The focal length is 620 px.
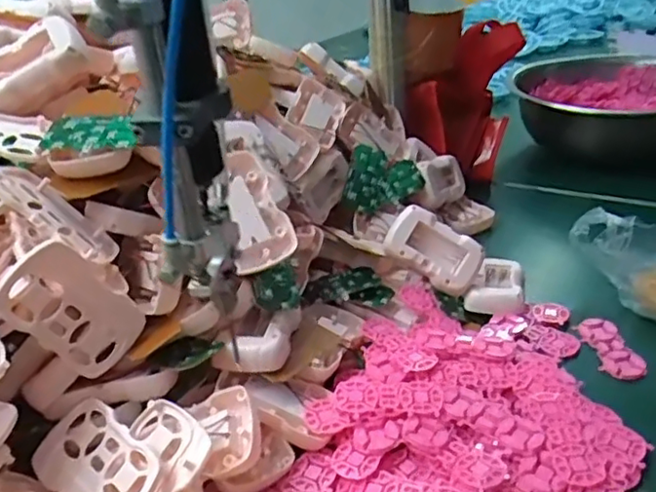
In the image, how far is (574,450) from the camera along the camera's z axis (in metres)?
0.398

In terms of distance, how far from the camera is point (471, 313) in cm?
56.0

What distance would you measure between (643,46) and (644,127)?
3.182ft

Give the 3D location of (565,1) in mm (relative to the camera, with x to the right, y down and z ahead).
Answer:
(716, -736, 1835)

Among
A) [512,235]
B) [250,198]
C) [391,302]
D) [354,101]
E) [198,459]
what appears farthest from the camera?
[512,235]

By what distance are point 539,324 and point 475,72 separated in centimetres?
43.4

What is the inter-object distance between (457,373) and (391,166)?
275 millimetres

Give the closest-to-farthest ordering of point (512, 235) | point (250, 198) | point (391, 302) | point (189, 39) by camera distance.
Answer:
point (189, 39) → point (250, 198) → point (391, 302) → point (512, 235)

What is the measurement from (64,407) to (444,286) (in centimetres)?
32.7

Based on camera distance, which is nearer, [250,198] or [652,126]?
[250,198]

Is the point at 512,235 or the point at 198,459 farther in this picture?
the point at 512,235

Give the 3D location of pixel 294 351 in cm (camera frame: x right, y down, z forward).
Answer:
(-2.5, 8.0, 47.0)

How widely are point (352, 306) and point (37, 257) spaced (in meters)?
0.258

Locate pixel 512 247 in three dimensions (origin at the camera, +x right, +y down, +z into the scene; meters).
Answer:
(0.222, 0.002, 0.733)

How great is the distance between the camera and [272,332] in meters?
0.449

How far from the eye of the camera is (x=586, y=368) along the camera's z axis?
491 mm

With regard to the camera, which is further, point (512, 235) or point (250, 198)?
point (512, 235)

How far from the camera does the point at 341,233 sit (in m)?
0.635

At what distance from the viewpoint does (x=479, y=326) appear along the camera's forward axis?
0.550 m

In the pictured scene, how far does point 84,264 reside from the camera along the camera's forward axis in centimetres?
38.5

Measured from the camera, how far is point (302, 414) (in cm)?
43.4

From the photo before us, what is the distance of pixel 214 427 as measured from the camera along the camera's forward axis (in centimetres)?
39.1

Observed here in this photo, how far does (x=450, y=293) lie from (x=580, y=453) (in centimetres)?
20.2
